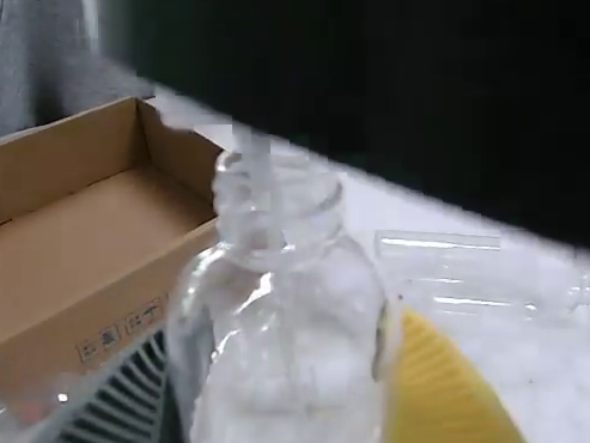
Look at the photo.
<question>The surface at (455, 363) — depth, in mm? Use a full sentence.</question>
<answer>The surface at (455, 363) has a depth from the camera of 102 mm.</answer>
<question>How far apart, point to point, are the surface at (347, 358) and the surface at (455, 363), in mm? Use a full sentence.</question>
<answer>Taking depth into account, the surface at (347, 358) and the surface at (455, 363) are 21 mm apart.</answer>
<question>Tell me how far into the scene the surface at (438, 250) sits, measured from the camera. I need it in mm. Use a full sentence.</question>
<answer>From the viewpoint of this photo, the surface at (438, 250) is 329 mm away.</answer>
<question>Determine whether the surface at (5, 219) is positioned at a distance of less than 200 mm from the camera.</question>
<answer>no</answer>
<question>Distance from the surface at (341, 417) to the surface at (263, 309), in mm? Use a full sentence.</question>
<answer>The straight-line distance between the surface at (263, 309) and the surface at (341, 417) is 23 mm.</answer>
